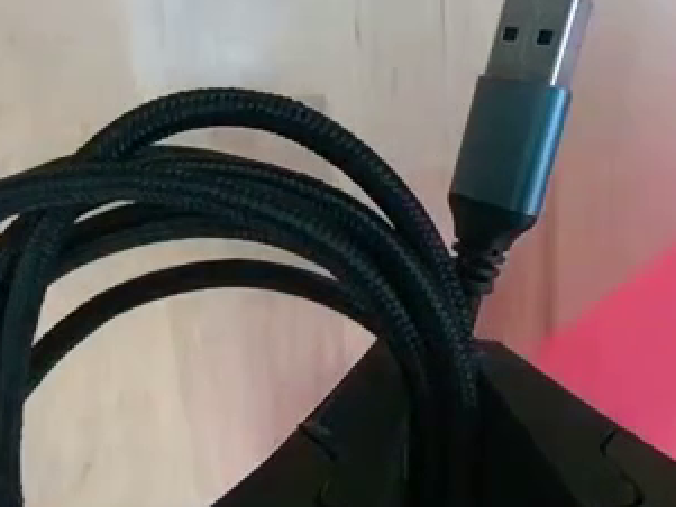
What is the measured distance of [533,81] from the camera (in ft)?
0.330

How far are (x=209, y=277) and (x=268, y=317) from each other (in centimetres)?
7.5

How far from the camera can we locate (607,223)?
183mm

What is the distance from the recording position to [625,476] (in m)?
0.064

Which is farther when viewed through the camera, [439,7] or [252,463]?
[252,463]

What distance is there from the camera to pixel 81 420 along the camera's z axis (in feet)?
0.665

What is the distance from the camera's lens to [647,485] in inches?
2.42

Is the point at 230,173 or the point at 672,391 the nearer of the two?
the point at 230,173

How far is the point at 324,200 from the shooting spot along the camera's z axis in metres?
0.093

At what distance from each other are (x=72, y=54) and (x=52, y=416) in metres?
0.096

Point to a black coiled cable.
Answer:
(183,279)

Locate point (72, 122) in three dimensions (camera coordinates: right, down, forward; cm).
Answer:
(-6.3, -3.1, 17.8)

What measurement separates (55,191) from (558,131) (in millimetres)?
67

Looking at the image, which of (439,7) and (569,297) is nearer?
(439,7)

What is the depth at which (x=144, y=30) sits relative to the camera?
17.2cm

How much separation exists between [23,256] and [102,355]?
10.4cm

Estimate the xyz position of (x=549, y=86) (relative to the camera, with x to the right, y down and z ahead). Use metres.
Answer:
(0.029, -0.023, 0.099)

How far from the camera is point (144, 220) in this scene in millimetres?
99
